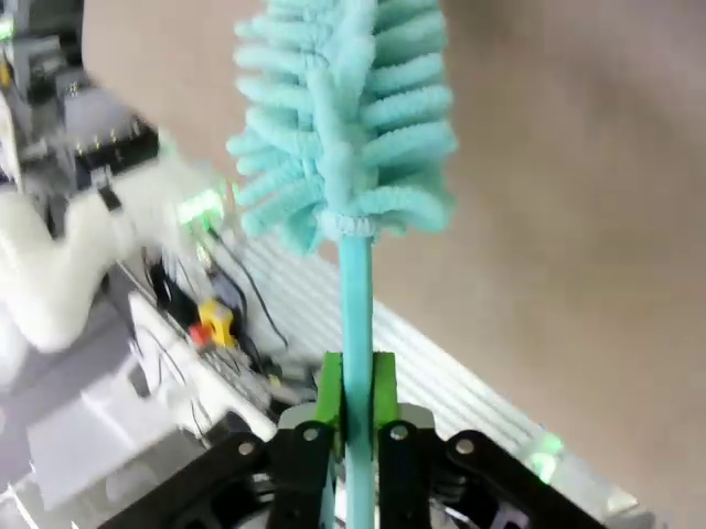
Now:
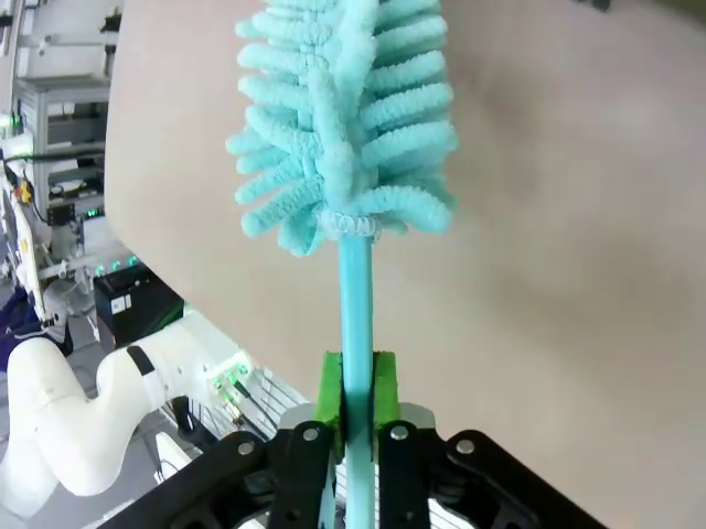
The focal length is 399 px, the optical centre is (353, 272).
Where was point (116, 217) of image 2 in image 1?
[91, 64]
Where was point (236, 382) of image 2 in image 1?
[209, 229]
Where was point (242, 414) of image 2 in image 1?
[214, 263]
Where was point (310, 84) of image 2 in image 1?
moved
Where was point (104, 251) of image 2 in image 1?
[85, 126]
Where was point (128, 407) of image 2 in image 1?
[96, 254]
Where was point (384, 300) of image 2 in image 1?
hidden
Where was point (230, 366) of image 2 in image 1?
[202, 210]
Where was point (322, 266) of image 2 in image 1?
hidden
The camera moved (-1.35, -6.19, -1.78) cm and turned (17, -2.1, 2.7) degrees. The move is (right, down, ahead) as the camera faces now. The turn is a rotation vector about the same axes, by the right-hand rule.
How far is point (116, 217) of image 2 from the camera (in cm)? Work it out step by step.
Same point in image 1: (91, 64)
Lens distortion: too large to triangulate
Depth by eye: about 56.6 cm
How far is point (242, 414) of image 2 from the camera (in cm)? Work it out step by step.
Same point in image 1: (214, 263)
Lens distortion: too large to triangulate
Depth by eye: about 69.6 cm
